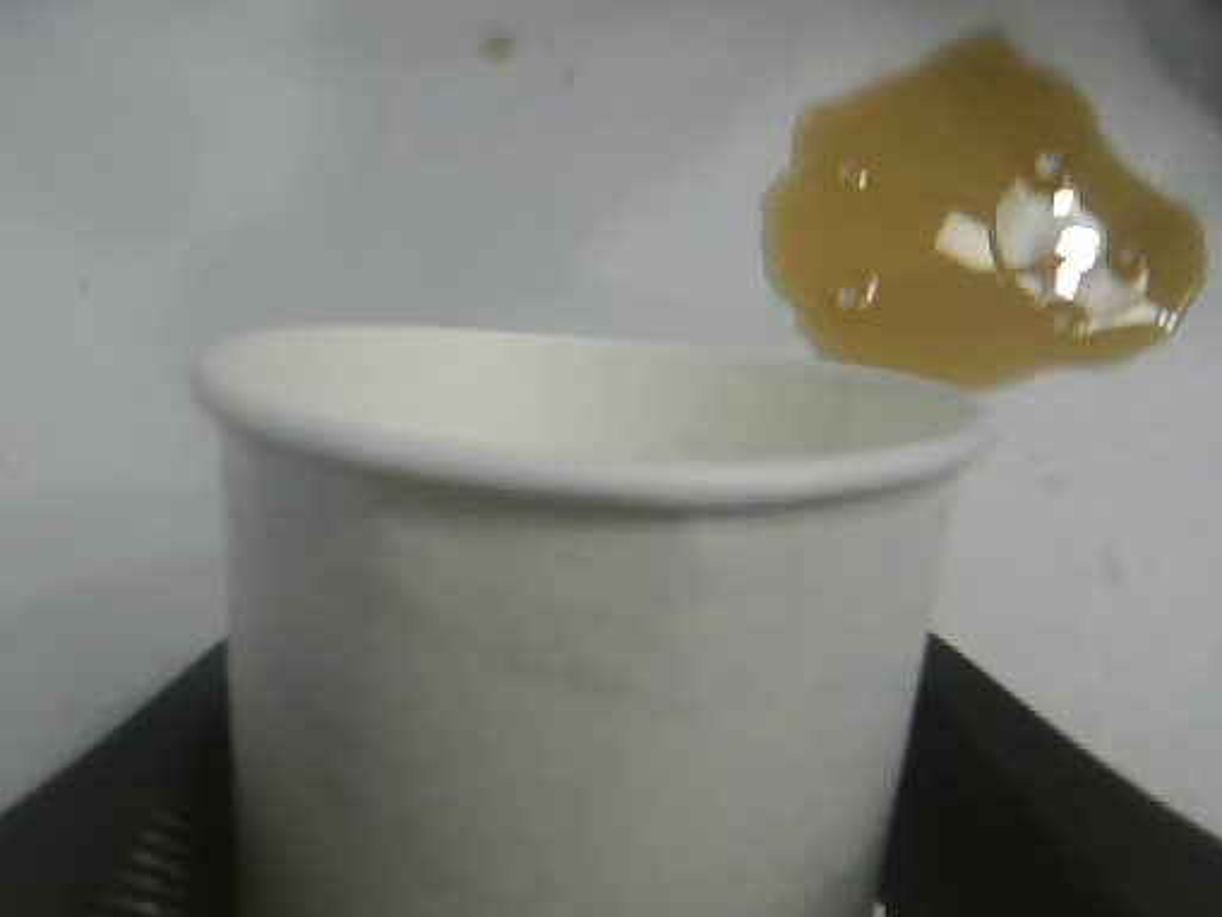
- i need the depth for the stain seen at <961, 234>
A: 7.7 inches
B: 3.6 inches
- A
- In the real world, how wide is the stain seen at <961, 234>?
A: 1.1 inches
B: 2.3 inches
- B
